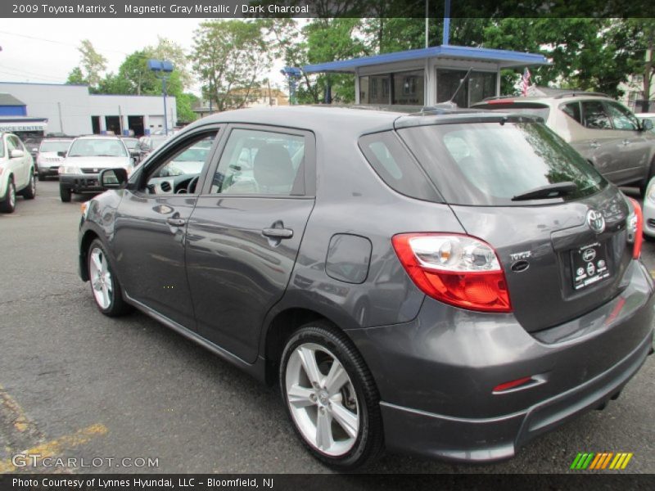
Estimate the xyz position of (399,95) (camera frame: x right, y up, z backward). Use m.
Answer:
(2.06, 4.33, -15.13)

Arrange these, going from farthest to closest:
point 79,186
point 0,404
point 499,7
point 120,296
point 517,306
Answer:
point 499,7 > point 79,186 > point 120,296 > point 0,404 > point 517,306

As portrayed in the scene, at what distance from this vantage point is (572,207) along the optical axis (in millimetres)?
2297

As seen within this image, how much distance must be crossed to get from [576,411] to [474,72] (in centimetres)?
1420

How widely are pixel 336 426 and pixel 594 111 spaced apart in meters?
7.60

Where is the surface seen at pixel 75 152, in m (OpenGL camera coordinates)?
(-6.59, 2.43, -13.75)

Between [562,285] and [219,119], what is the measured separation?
2.19m

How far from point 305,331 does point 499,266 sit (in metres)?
0.92

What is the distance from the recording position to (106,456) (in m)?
2.61

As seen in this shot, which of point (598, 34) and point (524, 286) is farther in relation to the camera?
point (598, 34)

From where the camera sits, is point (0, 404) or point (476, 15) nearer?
point (0, 404)

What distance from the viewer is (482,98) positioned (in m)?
15.2

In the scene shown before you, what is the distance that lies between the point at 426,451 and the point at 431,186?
1052 millimetres

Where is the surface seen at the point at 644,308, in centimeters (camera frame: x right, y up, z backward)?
(150, -30, -249)

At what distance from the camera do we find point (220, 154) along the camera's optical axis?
10.4ft

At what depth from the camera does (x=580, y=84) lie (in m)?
20.3

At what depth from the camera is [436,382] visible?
1.97 meters

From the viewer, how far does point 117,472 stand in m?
2.51

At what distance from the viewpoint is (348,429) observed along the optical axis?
2328 mm

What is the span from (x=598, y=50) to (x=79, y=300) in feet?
61.9

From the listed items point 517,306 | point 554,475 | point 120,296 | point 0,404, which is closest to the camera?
point 517,306

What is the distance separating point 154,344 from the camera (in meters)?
3.94

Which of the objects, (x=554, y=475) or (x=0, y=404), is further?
(x=0, y=404)
